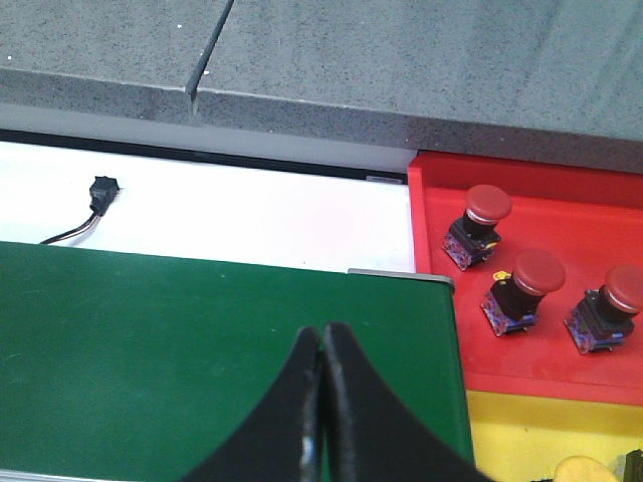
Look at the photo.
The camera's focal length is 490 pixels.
- Can u tell how long the small black connector at x=103, y=190 is
I need it in inches. Format: JSON
- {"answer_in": 1.5}
- Please report the distance between the lens and the red tray at x=581, y=215. I need it in inches. Format: JSON
- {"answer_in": 20.1}
- between the small black connector at x=103, y=190 and the yellow tray at x=523, y=434 which is further from camera
Format: JSON
- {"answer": "small black connector"}
- distance from camera to the red button at x=539, y=271? I need it in inches. Format: JSON
- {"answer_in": 14.3}
